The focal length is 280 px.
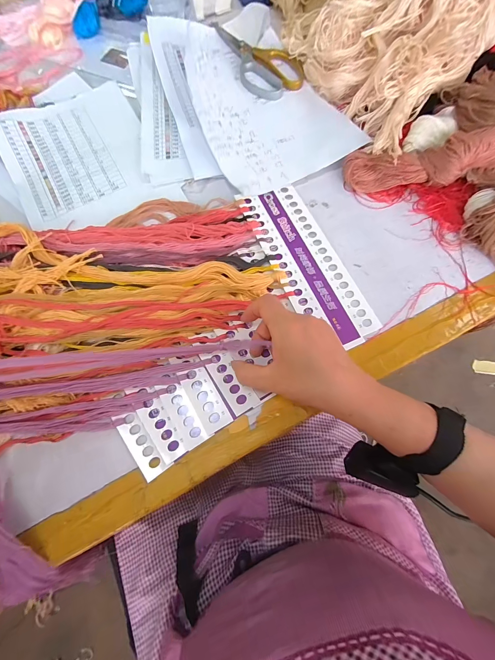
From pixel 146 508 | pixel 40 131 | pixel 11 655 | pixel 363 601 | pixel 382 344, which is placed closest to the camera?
pixel 363 601

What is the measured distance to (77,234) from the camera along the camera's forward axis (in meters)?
0.360

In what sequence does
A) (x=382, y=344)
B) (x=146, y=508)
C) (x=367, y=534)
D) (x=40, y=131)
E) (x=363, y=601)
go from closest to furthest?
(x=363, y=601) < (x=146, y=508) < (x=382, y=344) < (x=367, y=534) < (x=40, y=131)

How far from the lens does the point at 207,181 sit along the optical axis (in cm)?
40.8

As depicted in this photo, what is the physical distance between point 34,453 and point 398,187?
0.551 metres

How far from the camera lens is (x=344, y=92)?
0.438 meters

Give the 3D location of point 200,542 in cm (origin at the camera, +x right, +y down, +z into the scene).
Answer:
(-6.6, 29.5, 38.3)

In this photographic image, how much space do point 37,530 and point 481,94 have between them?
2.223 feet

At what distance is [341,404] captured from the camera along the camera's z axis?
0.798 feet

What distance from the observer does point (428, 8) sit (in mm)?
382

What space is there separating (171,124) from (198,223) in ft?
0.666

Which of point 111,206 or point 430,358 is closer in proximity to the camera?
point 111,206

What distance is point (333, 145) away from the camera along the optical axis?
41.1cm

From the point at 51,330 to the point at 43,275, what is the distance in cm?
7.0

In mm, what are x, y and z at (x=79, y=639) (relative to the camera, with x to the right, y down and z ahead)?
(-457, 844, 736)

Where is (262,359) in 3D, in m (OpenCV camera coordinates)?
(0.017, 0.034, 0.319)

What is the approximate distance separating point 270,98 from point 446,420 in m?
0.516

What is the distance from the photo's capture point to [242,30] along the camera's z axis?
51.0cm

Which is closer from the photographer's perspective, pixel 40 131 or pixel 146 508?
pixel 146 508

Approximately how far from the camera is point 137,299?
1.043ft

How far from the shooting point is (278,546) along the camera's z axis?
0.344 meters

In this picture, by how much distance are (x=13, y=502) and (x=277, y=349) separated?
30.7 centimetres

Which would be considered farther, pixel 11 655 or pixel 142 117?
pixel 11 655
